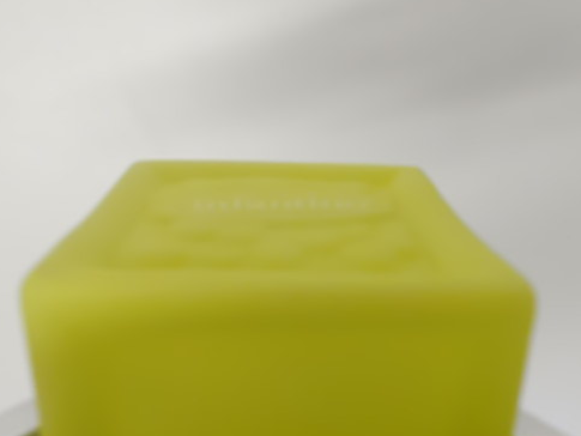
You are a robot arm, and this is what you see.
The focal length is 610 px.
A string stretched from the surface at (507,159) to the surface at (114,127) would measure 9.2 inches.
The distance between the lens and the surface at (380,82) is 13.9 inches.
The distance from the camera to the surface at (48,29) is 13.4 inches.
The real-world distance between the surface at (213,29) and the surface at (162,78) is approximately 1.6 inches.
